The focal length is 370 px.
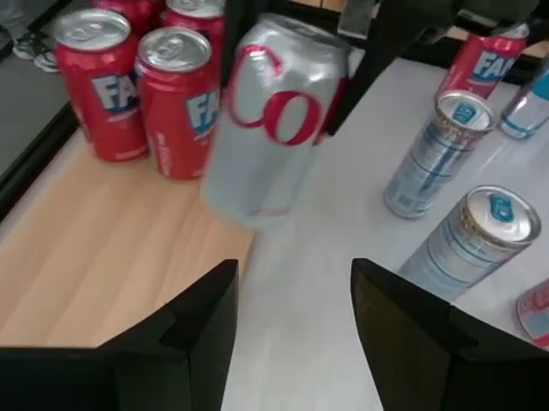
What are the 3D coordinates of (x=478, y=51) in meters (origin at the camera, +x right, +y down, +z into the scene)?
(0.248, -0.187, 0.459)

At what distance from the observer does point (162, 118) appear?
0.278 metres

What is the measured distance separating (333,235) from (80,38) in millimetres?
285

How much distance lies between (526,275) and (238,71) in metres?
0.374

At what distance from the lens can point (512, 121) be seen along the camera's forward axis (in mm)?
517

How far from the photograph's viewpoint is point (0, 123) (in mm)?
1543

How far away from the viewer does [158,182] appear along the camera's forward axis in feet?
1.129

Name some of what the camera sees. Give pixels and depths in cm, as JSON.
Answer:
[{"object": "light-wood shelf", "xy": [95, 263], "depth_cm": 29.0}]

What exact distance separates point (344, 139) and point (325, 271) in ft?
0.632

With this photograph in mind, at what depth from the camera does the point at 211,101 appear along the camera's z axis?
283mm

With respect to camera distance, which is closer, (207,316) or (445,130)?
(207,316)

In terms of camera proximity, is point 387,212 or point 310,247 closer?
point 310,247

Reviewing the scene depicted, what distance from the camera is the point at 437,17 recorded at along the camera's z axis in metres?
0.170

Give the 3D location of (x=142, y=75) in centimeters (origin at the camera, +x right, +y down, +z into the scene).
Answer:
(-9.4, -9.2, 26.0)

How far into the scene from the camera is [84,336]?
256mm

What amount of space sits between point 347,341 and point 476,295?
0.481 feet

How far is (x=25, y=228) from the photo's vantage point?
29.9cm

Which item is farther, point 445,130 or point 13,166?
point 13,166
